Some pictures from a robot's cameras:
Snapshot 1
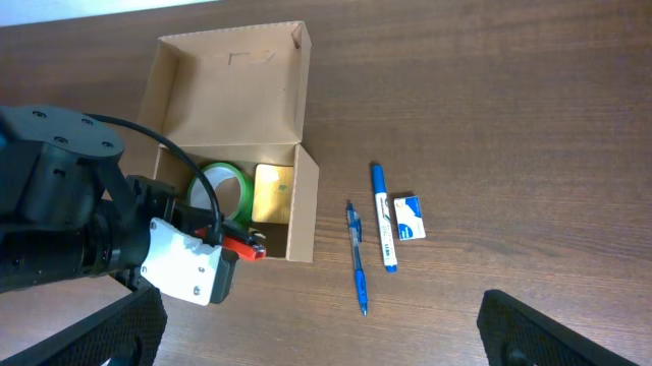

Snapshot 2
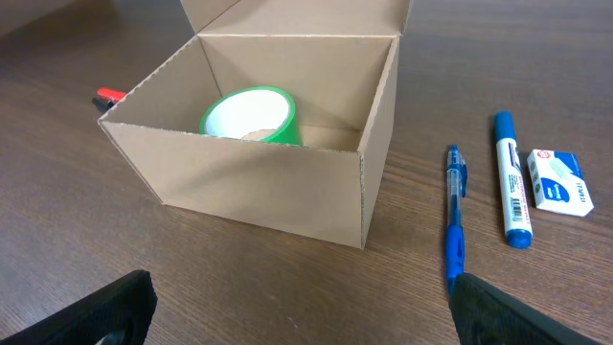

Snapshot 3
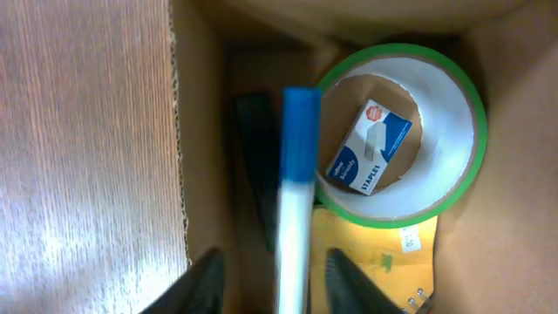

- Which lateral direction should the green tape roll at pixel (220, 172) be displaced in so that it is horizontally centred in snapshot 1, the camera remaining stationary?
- Right
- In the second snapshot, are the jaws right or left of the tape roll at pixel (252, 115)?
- Right
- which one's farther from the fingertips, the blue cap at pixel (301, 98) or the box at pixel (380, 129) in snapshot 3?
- The box
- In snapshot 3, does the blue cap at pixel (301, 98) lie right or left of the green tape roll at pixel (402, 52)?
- Left
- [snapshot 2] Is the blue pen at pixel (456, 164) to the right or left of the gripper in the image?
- Right
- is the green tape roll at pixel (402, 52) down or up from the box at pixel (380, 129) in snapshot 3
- Up
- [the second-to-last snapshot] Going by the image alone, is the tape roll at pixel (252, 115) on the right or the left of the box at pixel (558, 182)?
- Left
